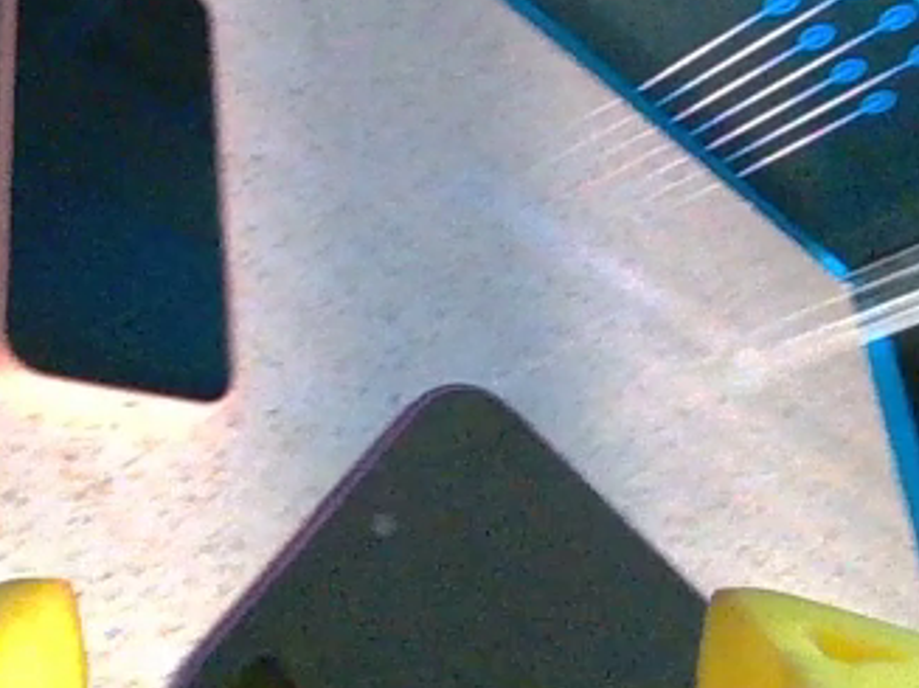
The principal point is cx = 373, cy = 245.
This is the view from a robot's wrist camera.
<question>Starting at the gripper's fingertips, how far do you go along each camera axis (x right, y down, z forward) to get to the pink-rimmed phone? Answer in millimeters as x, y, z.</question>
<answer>(-74, -57, 216)</answer>
